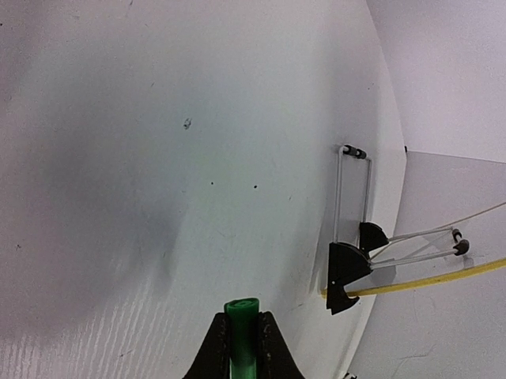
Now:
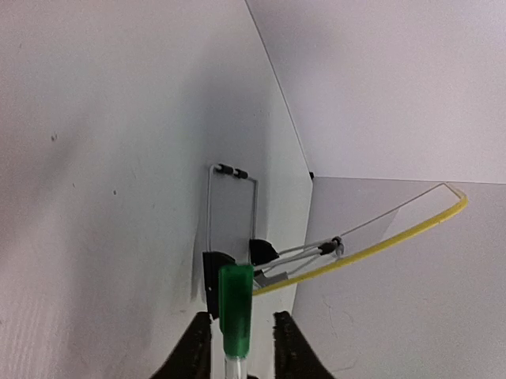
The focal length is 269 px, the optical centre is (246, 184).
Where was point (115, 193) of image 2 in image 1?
[255, 187]
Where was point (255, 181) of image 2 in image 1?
[370, 161]
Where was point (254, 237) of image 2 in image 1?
[364, 220]
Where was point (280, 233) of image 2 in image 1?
[380, 212]
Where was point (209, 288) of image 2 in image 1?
[333, 282]
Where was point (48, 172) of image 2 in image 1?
[183, 172]
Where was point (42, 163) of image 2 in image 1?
[175, 161]
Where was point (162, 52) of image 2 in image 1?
[292, 19]
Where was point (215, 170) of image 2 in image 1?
[343, 152]
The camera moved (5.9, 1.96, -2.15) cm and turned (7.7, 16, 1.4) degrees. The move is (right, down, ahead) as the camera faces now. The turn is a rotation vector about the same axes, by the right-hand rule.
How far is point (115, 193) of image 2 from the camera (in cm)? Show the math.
Same point in image 1: (255, 187)
Lens distortion: too large to triangulate
Depth by eye ~ 19.0 cm
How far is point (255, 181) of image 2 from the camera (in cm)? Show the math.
Same point in image 1: (370, 161)
Lens distortion: too large to triangulate
Depth by eye ~ 44.6 cm
